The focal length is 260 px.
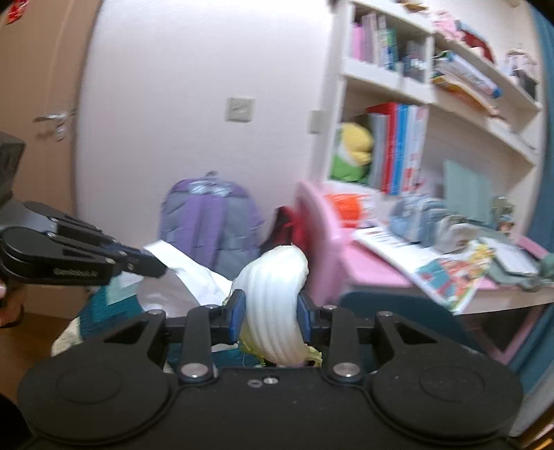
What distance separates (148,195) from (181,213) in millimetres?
233

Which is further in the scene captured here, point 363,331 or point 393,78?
point 393,78

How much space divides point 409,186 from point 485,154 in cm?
62.0

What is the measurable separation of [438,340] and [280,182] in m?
0.886

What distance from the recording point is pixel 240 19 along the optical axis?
692mm

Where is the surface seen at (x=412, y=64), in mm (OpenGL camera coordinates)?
(447, 546, -593)

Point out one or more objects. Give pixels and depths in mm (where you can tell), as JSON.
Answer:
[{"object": "bookshelf", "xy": [415, 114], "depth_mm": 619}, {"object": "tissue", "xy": [187, 267]}, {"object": "door", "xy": [38, 121]}]

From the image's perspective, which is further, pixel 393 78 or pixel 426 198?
pixel 393 78

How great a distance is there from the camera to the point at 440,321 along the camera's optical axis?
341 millimetres

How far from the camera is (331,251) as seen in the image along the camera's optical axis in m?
0.467

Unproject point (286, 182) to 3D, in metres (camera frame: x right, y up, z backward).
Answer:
(0.054, 0.193, -0.920)

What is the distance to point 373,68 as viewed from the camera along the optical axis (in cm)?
57.9

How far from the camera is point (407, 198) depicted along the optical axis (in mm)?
519

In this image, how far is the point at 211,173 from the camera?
2.765 ft

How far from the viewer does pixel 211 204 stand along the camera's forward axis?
814mm

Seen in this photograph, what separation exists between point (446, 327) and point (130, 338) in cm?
43.3

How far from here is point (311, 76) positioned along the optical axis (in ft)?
2.584
